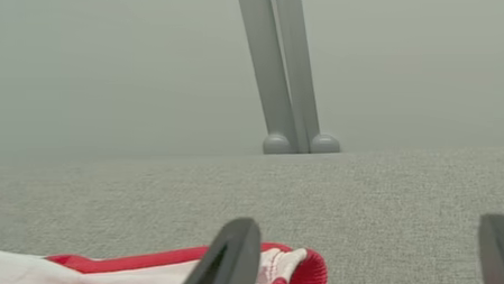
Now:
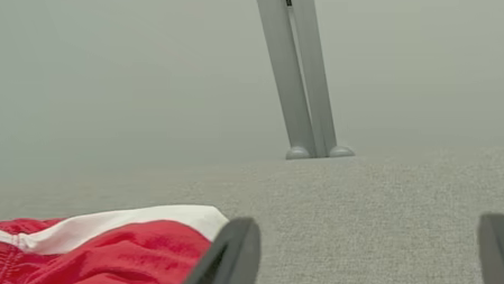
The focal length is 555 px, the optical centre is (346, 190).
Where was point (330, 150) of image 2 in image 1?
[313, 139]
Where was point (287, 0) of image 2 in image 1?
out of view
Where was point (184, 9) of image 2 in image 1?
out of view
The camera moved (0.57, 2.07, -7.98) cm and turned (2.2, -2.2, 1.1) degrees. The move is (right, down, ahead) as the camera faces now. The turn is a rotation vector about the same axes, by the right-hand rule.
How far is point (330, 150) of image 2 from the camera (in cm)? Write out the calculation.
Same point in image 1: (313, 139)
Lens distortion: small
With the camera's turn undone = (313, 139) rotated by (-2.2, 2.2, -1.1) degrees = (334, 161)
Disparity in y = 161 - 150 = 11 px
Pixels from centre = 161 - 190 = -29 px
Depth = (focal length × move down - pixels from centre × move ahead) / disparity = (555 × 2.07 - (-29) × (-7.98)) / 11 = (1148.85 - 231.42) / 11 = 917.43 / 11 = 83.4 cm
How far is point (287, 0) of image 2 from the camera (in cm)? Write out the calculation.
Same point in image 1: out of view, so can't triangulate
Estimated depth ≈ 73.6 cm
